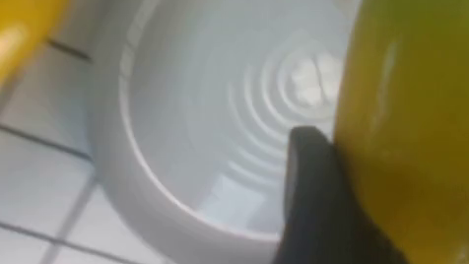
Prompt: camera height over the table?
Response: 229 millimeters

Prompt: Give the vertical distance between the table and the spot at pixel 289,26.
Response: 0 millimeters

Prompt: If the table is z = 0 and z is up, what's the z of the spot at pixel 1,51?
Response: 36 millimeters

